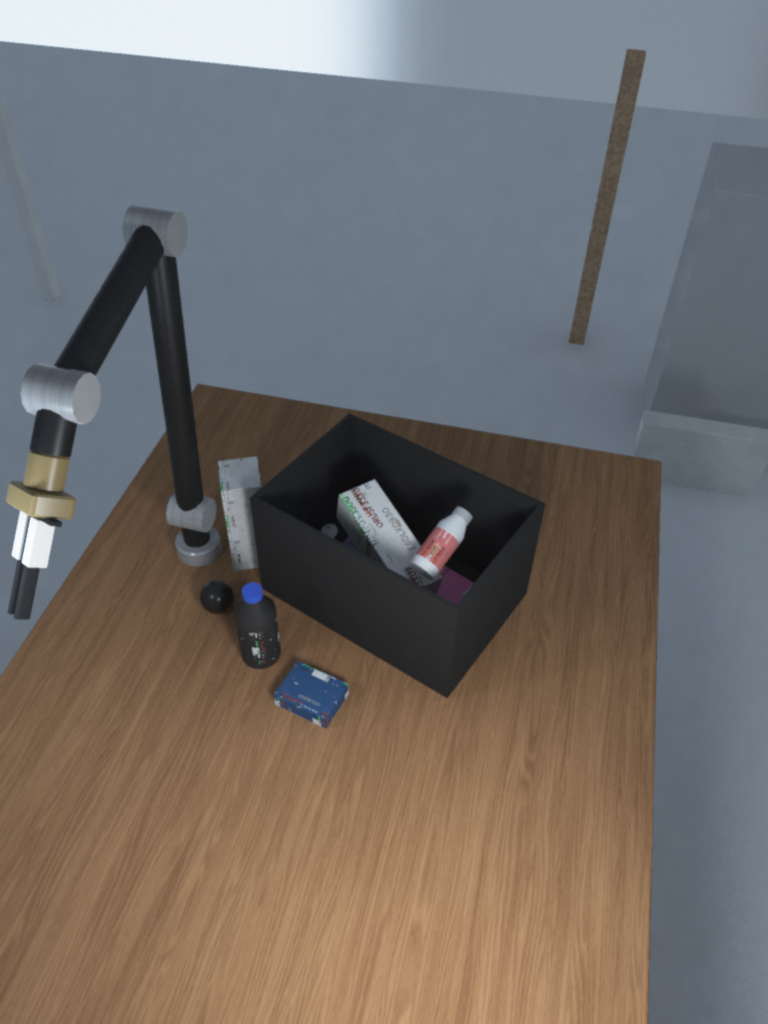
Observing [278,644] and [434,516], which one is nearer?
[278,644]

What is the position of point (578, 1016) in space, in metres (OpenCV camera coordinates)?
(0.233, 0.603, 1.014)

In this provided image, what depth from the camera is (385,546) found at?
1.319m

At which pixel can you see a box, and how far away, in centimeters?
[381,532], 133.2 centimeters

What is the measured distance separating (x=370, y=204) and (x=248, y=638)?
318.6 cm

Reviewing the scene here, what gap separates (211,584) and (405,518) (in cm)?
36.8

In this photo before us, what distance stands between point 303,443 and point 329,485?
270mm

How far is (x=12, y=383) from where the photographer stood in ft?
9.815

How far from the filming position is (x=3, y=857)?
3.731ft

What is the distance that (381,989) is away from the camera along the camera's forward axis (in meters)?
1.031

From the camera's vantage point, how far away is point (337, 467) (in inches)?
59.08

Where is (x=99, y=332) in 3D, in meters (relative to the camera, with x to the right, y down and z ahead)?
(-0.342, -0.216, 1.018)

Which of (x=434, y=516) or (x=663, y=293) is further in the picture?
(x=663, y=293)

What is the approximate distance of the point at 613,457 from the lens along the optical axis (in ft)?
5.680

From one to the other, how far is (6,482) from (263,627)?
5.560 feet

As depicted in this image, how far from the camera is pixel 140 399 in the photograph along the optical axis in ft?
9.640

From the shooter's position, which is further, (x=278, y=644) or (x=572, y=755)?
(x=278, y=644)

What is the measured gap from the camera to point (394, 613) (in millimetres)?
1267
